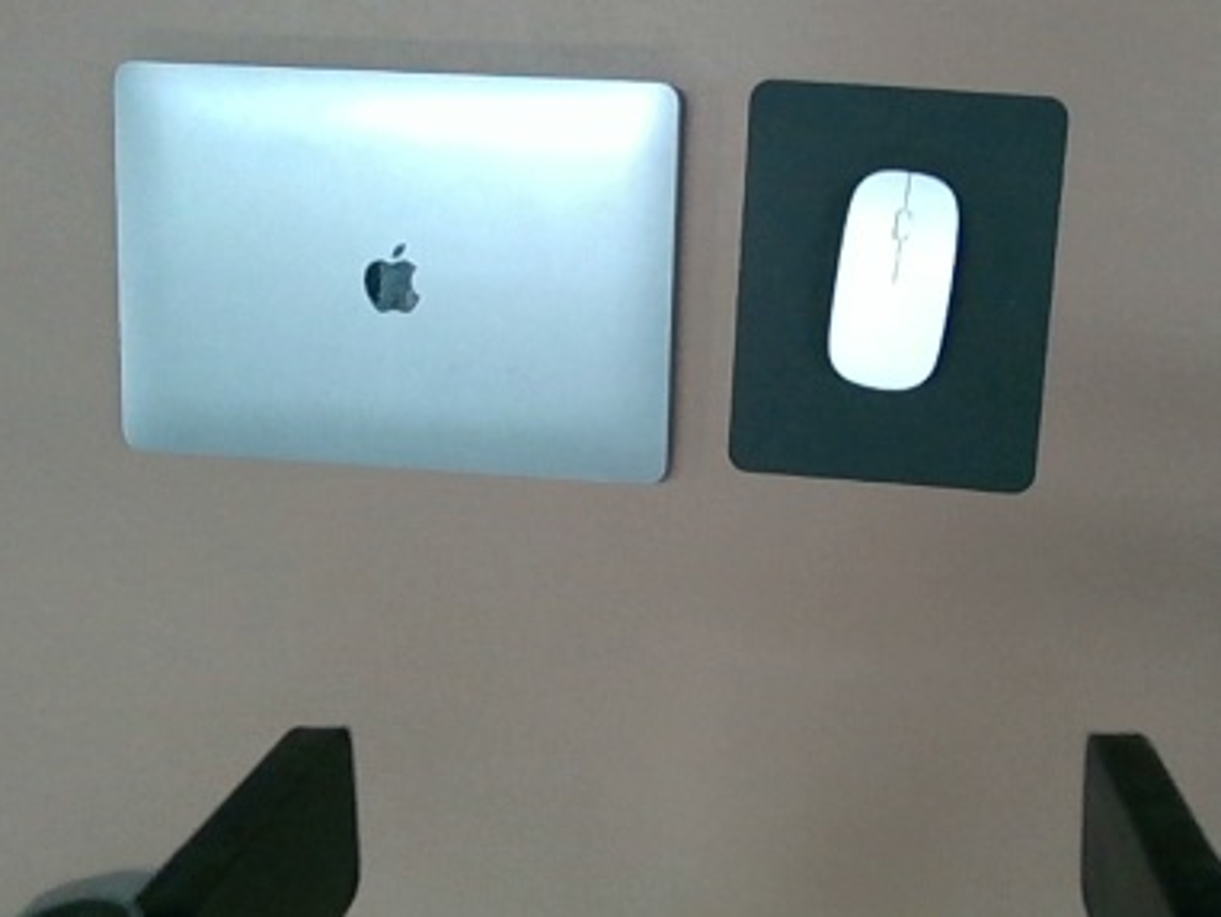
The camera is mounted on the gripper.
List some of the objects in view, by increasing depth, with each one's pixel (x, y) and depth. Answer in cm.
- white computer mouse: [899, 241]; 63.1 cm
- black mouse pad: [976, 423]; 66.1 cm
- silver laptop: [340, 266]; 66.3 cm

